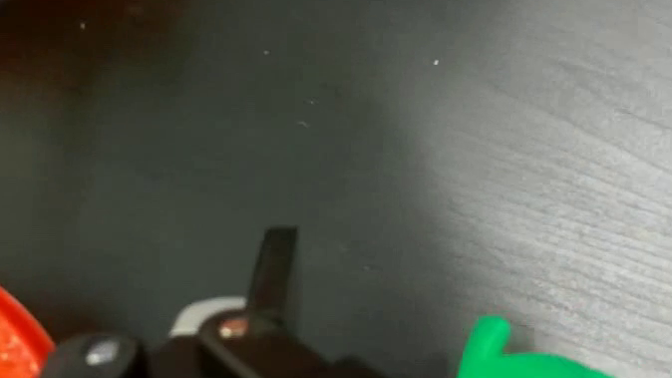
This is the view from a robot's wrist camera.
Prompt: How much distance lies between the black tabletop at 609,109 and the spot at pixel 546,6, point to point, in millimetres? Format: JSON
Response: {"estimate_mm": 47}

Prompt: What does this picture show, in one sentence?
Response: It shows a close view of a dark, grained surface with part of a dark mechanical gripper at the bottom and pieces of a red object and a green object at the edges.

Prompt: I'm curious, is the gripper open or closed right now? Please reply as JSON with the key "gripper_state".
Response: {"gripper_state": "unclear"}

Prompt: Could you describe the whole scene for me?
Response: A dark surface with a faint wood-like grain fills most of the view, with a few tiny pale specks on it and a brighter, shinier area on the right. Along the bottom are dark mechanical parts that look like the gripper, with a red object partly visible at the left edge and a bright green one at the lower right.

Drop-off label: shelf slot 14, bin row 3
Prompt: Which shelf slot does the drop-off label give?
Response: Shelf slot 14

